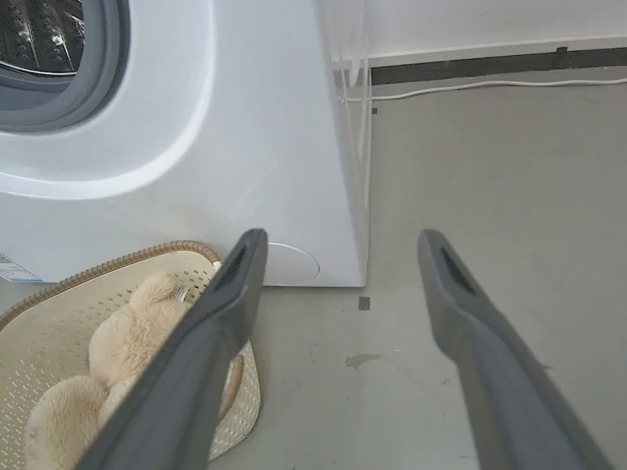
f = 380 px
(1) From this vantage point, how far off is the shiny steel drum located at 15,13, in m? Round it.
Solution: Roughly 0.47 m from the viewpoint.
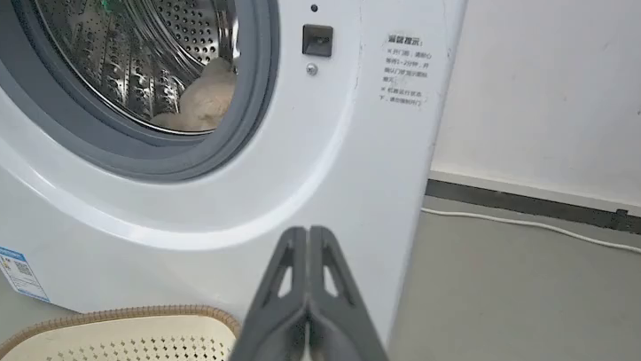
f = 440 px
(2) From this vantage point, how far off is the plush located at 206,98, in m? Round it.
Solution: Roughly 0.52 m from the viewpoint.
